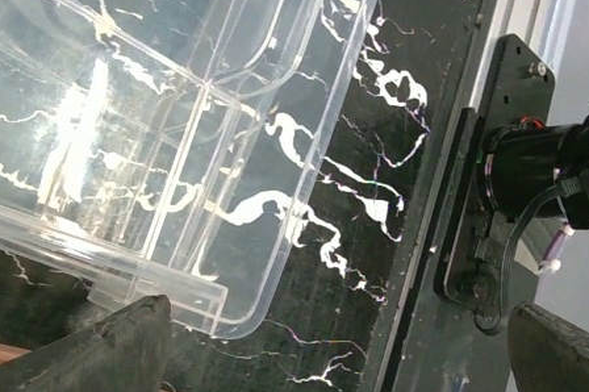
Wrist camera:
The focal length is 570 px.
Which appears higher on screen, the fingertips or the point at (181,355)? The fingertips are higher in the picture.
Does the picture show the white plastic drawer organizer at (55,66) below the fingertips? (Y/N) N.
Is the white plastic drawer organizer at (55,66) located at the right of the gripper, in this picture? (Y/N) N
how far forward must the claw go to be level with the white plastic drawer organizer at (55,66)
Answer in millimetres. Still 115mm.
